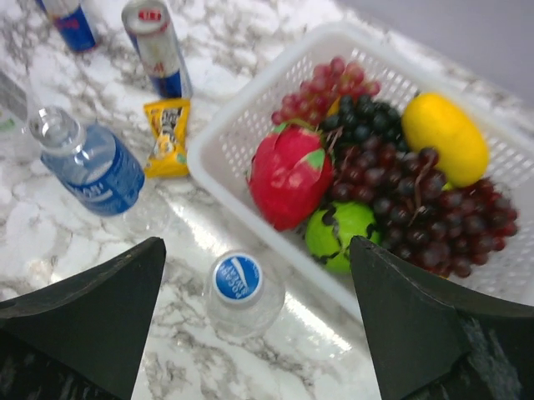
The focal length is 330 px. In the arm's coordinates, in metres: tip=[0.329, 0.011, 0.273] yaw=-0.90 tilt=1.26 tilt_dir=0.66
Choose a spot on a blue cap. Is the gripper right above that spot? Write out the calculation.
Blue cap: at (238, 275)
Where the gripper would land: (256, 263)
Gap right in the picture ≈ -0.011 m
Gap up in the picture ≈ -0.007 m
Picture right, in the arm's axes = (cos(yaw), sin(yaw)) = (cos(-0.90), sin(-0.90)) = (0.622, -0.783)
Picture up, in the arm's axes = (-sin(yaw), cos(yaw)) = (0.783, 0.622)
Move = gap right · picture right + gap up · picture up = -0.011 · (0.622, -0.783) + (-0.007) · (0.783, 0.622) = (-0.012, 0.004) m
Goal = tip + move = (0.329, 0.011) + (-0.012, 0.004) = (0.317, 0.015) m
Distance to move = √((-0.012)² + 0.004²) = 0.013 m
Lined up (within 0.02 m)? 0.013 < 0.02, so yes
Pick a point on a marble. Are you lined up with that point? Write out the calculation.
Marble: at (312, 356)
Where the gripper would land: (256, 263)
Gap right in the picture ≈ 0.060 m
Gap up in the picture ≈ -0.060 m
Picture right, in the arm's axes = (cos(yaw), sin(yaw)) = (cos(-0.90), sin(-0.90)) = (0.622, -0.783)
Picture up, in the arm's axes = (-sin(yaw), cos(yaw)) = (0.783, 0.622)
Move = gap right · picture right + gap up · picture up = 0.060 · (0.622, -0.783) + (-0.060) · (0.783, 0.622) = (-0.010, -0.084) m
Goal = tip + move = (0.329, 0.011) + (-0.010, -0.084) = (0.319, -0.073) m
Distance to move = √((-0.010)² + (-0.084)²) = 0.085 m
Lined up (within 0.02 m)? 0.085 ≥ 0.02, so no
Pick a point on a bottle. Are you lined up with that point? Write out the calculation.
Bottle: at (92, 162)
Where the gripper would land: (256, 263)
Gap right in the picture ≈ -0.129 m
Gap up in the picture ≈ 0.087 m
Picture right, in the arm's axes = (cos(yaw), sin(yaw)) = (cos(-0.90), sin(-0.90)) = (0.622, -0.783)
Picture up, in the arm's axes = (-sin(yaw), cos(yaw)) = (0.783, 0.622)
Move = gap right · picture right + gap up · picture up = -0.129 · (0.622, -0.783) + 0.087 · (0.783, 0.622) = (-0.012, 0.155) m
Goal = tip + move = (0.329, 0.011) + (-0.012, 0.155) = (0.317, 0.166) m
Distance to move = √((-0.012)² + 0.155²) = 0.155 m
Lined up (within 0.02 m)? 0.155 ≥ 0.02, so no
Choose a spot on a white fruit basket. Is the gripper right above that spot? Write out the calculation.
White fruit basket: at (221, 152)
Where the gripper would land: (256, 263)
Gap right in the picture ≈ -0.041 m
Gap up in the picture ≈ 0.151 m
Picture right, in the arm's axes = (cos(yaw), sin(yaw)) = (cos(-0.90), sin(-0.90)) = (0.622, -0.783)
Picture up, in the arm's axes = (-sin(yaw), cos(yaw)) = (0.783, 0.622)
Move = gap right · picture right + gap up · picture up = -0.041 · (0.622, -0.783) + 0.151 · (0.783, 0.622) = (0.093, 0.126) m
Goal = tip + move = (0.329, 0.011) + (0.093, 0.126) = (0.422, 0.137) m
Distance to move = √(0.093² + 0.126²) = 0.157 m
Lined up (within 0.02 m)? 0.157 ≥ 0.02, so no
